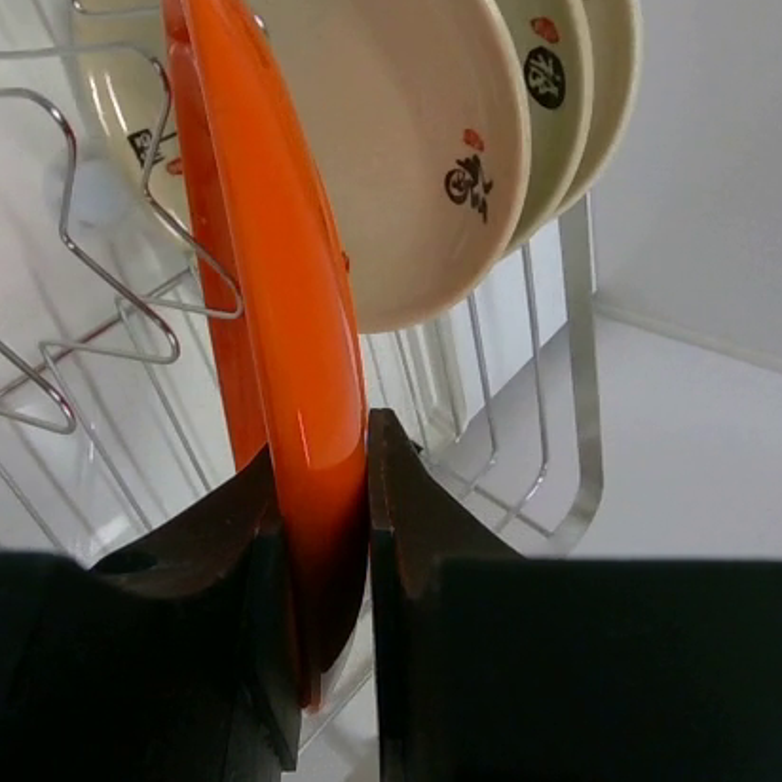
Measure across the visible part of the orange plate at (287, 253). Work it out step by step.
Actual span ≈ 1.6 cm
Edges: (245, 319), (349, 297)
Span in the image = sqrt((349 - 245)^2 + (319 - 297)^2) = 106 px
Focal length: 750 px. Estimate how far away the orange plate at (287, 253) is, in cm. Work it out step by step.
Distance = focal length * actual span / span in the image = 750 * 1.6 / 106 = 11.3 cm
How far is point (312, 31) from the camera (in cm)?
21.4
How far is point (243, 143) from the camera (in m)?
0.111
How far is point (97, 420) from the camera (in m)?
0.297
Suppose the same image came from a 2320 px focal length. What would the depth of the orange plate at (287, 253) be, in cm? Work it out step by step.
Distance = focal length * actual span / span in the image = 2320 * 1.6 / 106 = 35.0 cm
